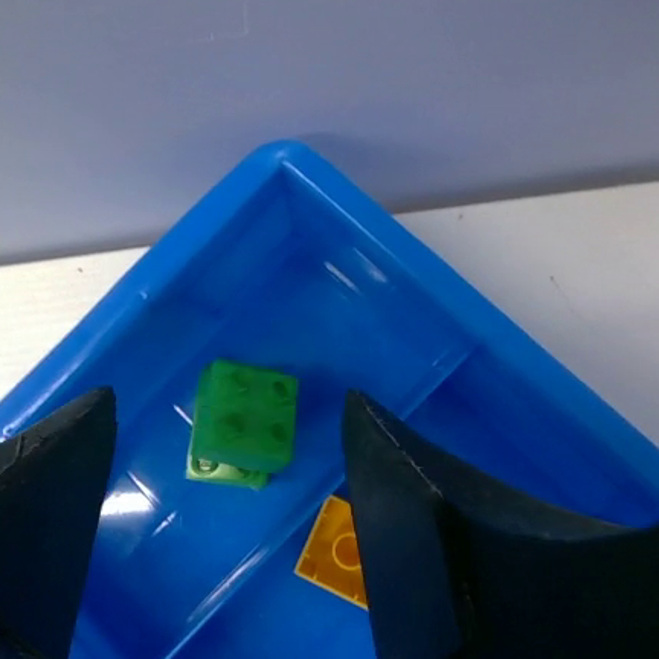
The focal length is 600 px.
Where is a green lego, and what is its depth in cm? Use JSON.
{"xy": [246, 421], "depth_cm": 23.5}
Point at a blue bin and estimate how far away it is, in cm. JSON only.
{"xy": [147, 279], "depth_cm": 18.6}
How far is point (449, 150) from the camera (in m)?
0.222
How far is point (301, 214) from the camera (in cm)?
21.5
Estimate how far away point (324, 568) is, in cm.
22.0
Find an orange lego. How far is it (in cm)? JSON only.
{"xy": [334, 552], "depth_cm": 22.0}
